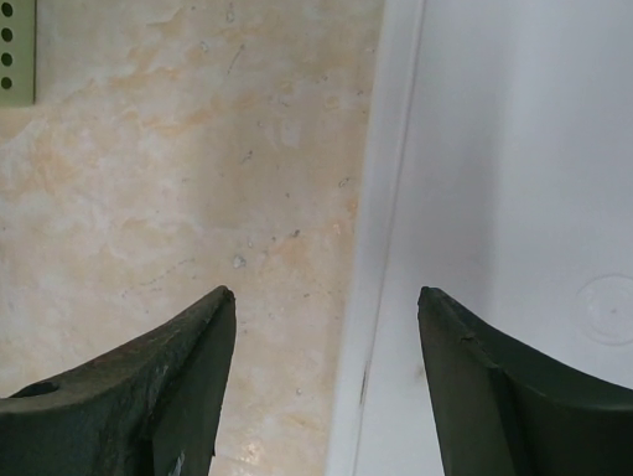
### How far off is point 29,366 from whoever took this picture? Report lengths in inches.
About 15.4 in from the camera.

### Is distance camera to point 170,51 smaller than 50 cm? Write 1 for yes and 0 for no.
1

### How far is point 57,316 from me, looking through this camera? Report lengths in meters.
It's about 0.370 m away.

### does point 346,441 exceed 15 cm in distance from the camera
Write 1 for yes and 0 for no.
1

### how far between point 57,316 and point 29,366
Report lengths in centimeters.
5.7 cm or so.

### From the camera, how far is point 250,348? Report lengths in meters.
The depth is 0.315 m.

